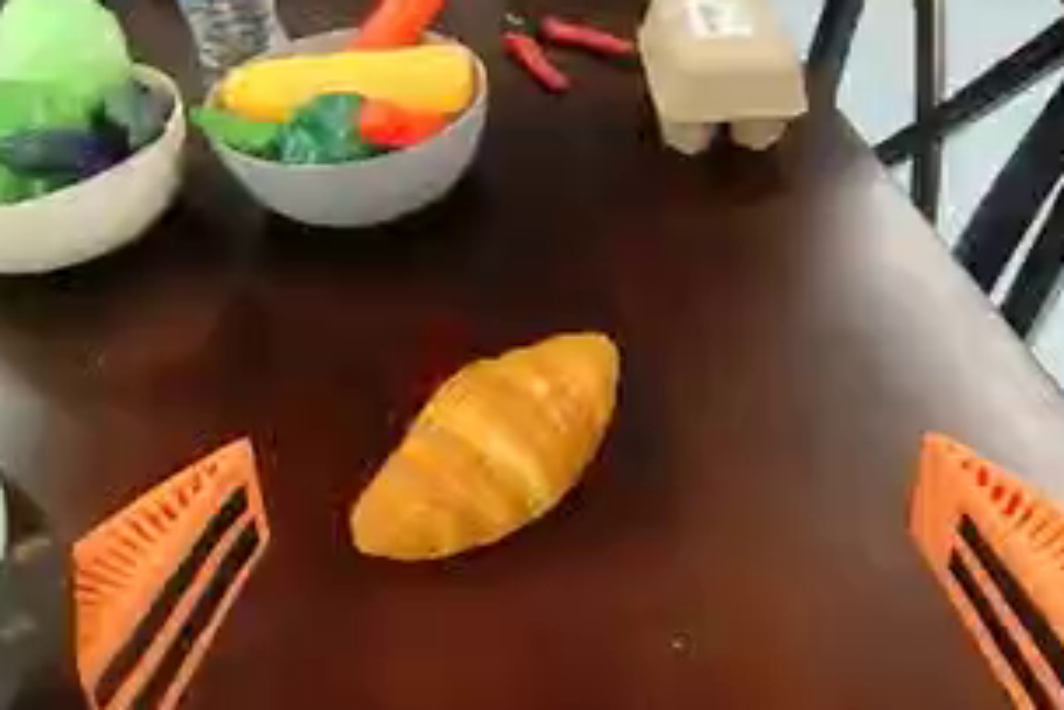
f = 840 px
How wide should I open the fingers to get around the golden croissant?
Answer: Approx. 6.4 cm
please estimate depth for the golden croissant
Answer: Approx. 33.7 cm
Roughly how long would you say the golden croissant is?
Answer: Approx. 12.2 cm
